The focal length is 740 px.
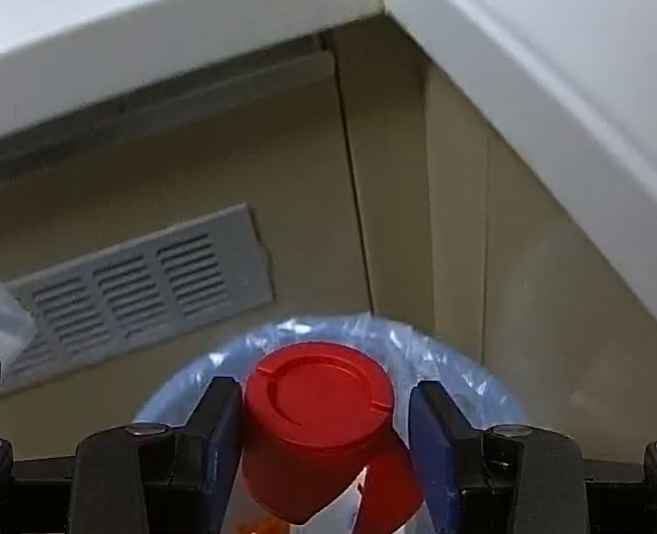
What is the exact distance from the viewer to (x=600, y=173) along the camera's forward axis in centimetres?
19.3

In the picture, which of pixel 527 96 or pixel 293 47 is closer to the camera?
pixel 527 96

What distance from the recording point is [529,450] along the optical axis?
0.092 meters

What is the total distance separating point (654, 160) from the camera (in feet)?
0.582

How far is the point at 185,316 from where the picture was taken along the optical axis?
1.423 feet

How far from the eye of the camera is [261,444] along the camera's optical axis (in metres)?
0.136

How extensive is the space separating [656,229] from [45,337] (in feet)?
1.125

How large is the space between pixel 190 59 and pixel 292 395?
0.202 m

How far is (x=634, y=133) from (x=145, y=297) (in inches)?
11.71

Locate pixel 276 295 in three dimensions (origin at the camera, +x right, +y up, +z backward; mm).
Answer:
(-31, -17, -447)

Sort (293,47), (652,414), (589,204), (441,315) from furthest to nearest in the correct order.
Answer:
(441,315) > (293,47) > (652,414) > (589,204)

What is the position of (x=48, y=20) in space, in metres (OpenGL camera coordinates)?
(-0.116, 0.100, -0.282)

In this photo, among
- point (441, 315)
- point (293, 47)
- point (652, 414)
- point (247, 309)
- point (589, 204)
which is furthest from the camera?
point (441, 315)

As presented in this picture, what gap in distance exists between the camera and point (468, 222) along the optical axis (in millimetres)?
385

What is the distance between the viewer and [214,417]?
0.121 m

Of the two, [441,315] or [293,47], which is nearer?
[293,47]

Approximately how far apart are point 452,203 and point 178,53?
6.93 inches

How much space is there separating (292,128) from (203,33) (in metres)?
0.087

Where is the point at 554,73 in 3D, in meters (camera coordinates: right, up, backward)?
(0.066, 0.056, -0.208)

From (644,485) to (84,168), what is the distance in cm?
31.2

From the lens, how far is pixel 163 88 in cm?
33.1

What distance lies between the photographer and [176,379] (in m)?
0.446
